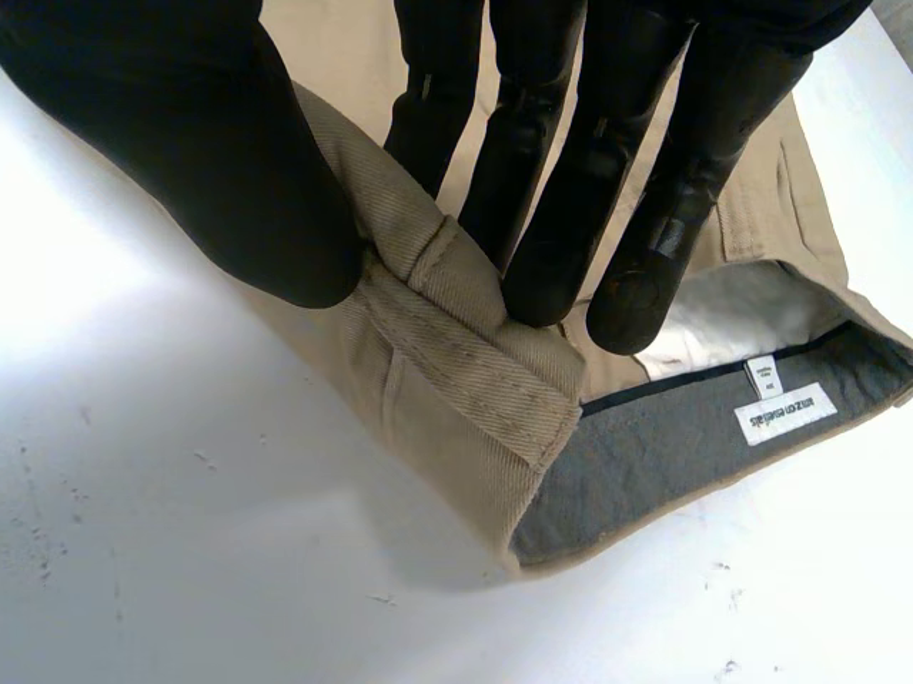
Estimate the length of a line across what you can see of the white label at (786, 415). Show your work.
True size ≈ 1.6 cm
Opposite edges: (779, 395), (792, 429)
Apparent size = √((792 − 779)² + (429 − 395)²) = 36 px
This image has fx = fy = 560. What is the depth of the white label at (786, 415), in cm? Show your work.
Depth = focal length × true size ÷ apparent size = 560 × 1.6 ÷ 36 = 24.9 cm
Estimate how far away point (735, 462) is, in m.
0.228
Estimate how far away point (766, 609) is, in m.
0.221
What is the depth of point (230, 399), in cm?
16.7
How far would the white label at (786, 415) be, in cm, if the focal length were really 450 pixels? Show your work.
Depth = focal length × true size ÷ apparent size = 450 × 1.6 ÷ 36 = 20.0 cm
